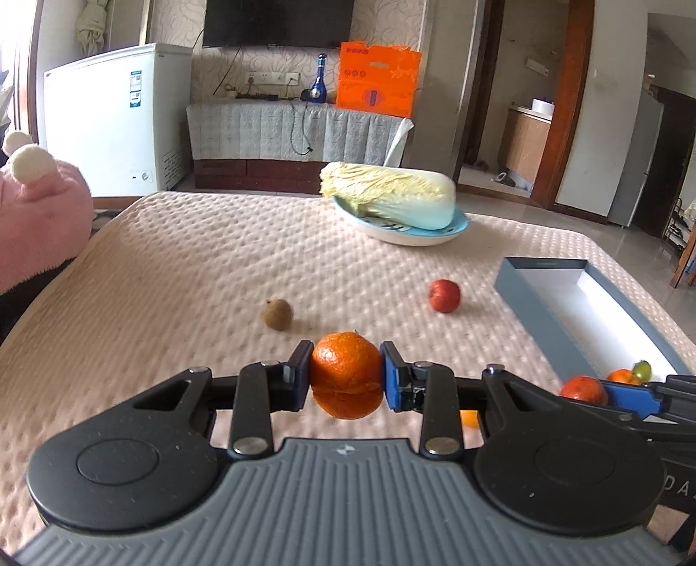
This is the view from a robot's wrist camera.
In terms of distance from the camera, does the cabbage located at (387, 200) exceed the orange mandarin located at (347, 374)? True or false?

true

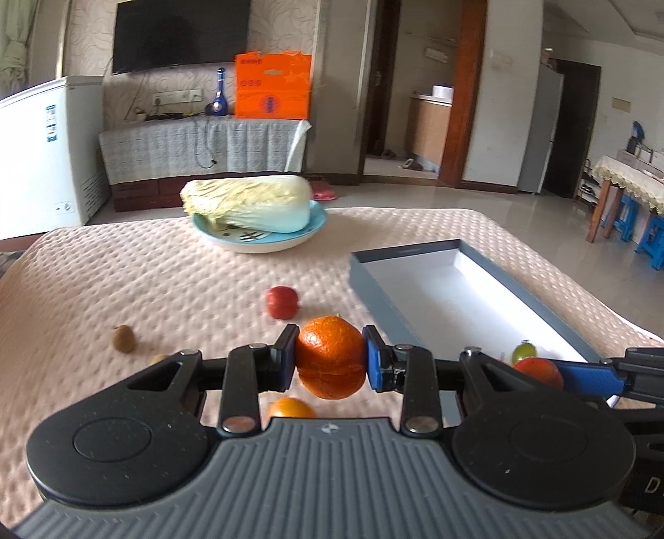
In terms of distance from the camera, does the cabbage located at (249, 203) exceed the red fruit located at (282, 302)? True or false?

true

